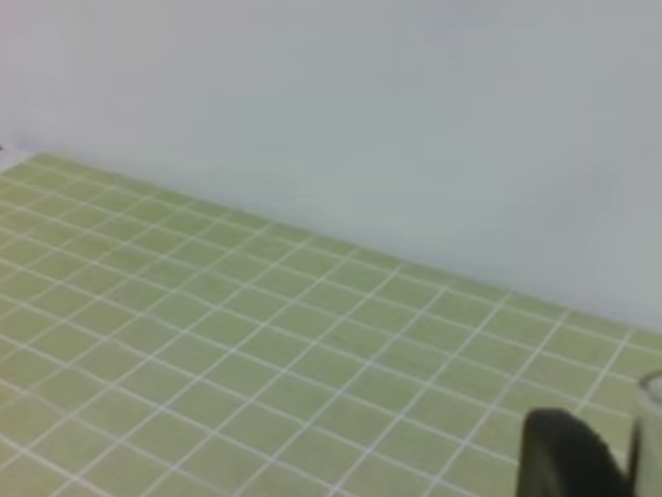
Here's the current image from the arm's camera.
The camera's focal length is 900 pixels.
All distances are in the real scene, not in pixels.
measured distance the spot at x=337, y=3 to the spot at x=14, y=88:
43.6 cm
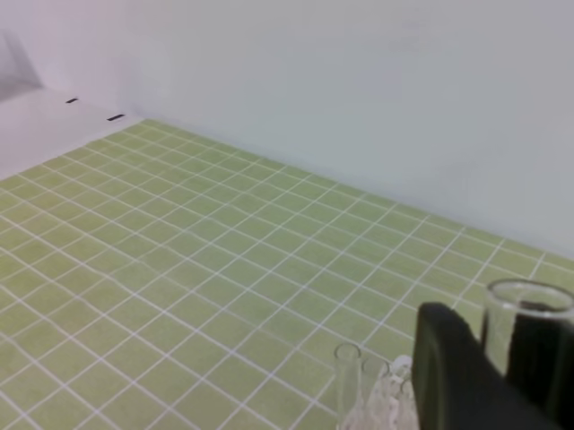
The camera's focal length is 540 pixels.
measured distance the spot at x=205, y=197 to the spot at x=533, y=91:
42.4 cm
